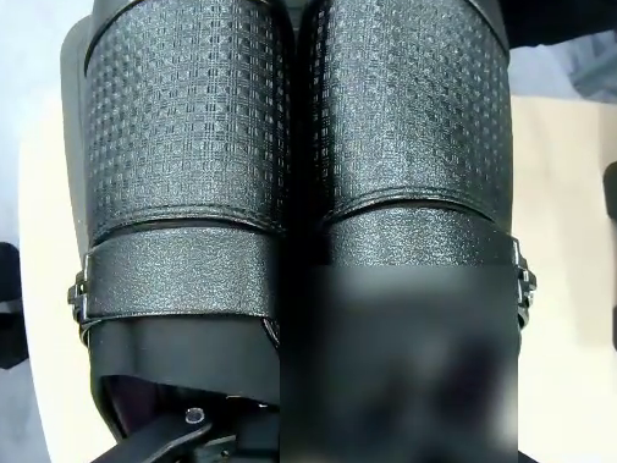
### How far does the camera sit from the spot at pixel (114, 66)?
approx. 11.6 cm

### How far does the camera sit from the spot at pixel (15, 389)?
approx. 112.6 cm

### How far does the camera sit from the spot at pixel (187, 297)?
approx. 10.0 cm

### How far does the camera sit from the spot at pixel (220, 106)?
approx. 11.4 cm

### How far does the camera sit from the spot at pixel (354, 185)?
approx. 11.4 cm

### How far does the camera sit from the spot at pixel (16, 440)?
approx. 111.8 cm

